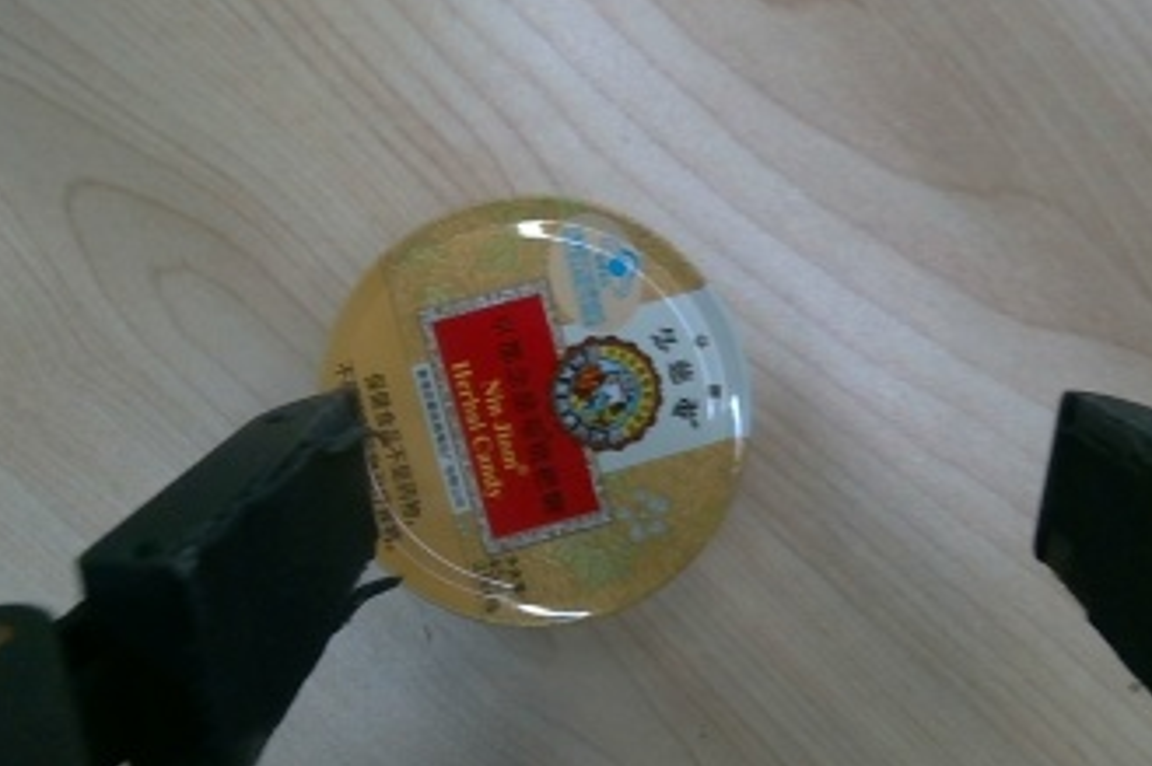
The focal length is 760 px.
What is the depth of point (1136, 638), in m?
0.08
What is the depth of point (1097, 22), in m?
0.15
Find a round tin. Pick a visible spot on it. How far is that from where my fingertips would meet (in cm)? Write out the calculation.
Where the fingertips would meet: pixel (703, 425), depth ≈ 11.2 cm
Round tin: pixel (537, 355), depth ≈ 12.0 cm
Ahead = object depth - fingertip depth = 12.0 - 11.2 = 0.8 cm
Right of the fingertips ≈ -2.5 cm
Down from the fingertips ≈ -1.1 cm
Straight-line distance = √(ahead² + right² + down²) = √(0.8² + (-2.5)² + (-1.1)²) = 2.8 cm
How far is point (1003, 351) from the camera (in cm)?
14.8
